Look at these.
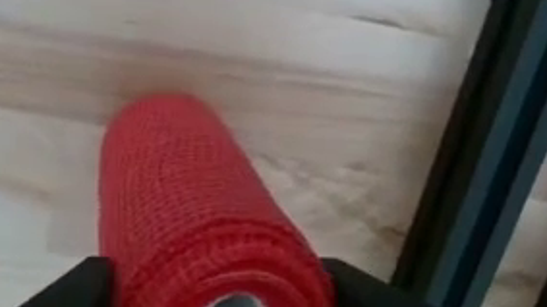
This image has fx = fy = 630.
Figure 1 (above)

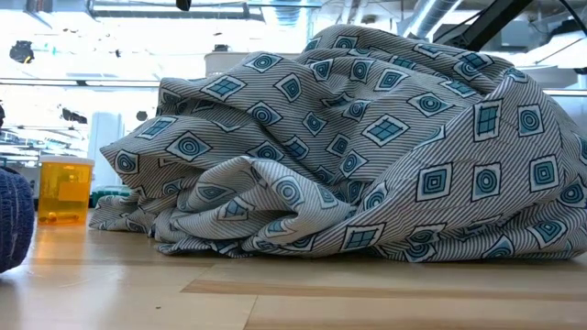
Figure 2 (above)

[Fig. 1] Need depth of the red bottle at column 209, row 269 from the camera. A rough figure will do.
about 3 in
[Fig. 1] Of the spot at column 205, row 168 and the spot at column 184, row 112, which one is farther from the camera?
the spot at column 184, row 112
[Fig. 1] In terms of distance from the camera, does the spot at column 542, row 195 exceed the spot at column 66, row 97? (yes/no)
yes
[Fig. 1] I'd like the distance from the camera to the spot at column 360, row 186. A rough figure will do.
about 8 in
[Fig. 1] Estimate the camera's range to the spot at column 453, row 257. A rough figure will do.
about 8 in
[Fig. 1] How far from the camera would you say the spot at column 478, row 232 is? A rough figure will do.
about 8 in
